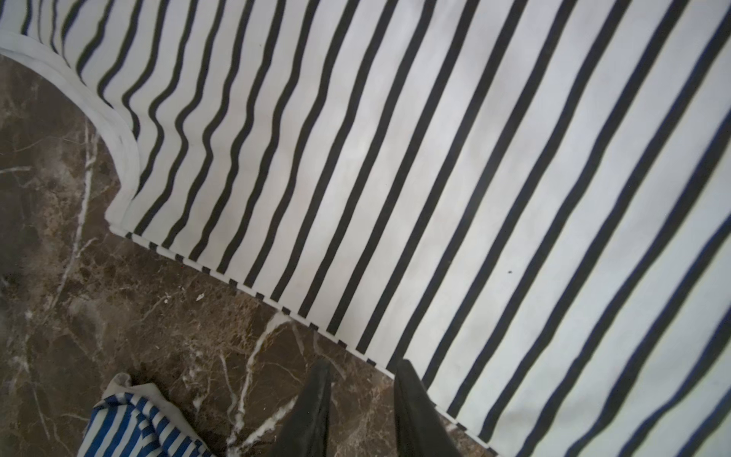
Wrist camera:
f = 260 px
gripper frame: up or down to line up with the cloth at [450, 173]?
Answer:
Up
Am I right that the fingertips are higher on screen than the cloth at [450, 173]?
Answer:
No
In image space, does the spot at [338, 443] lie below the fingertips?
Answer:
Yes
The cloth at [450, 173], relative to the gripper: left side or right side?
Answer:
Right
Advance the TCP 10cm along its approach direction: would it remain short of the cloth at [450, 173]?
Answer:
No
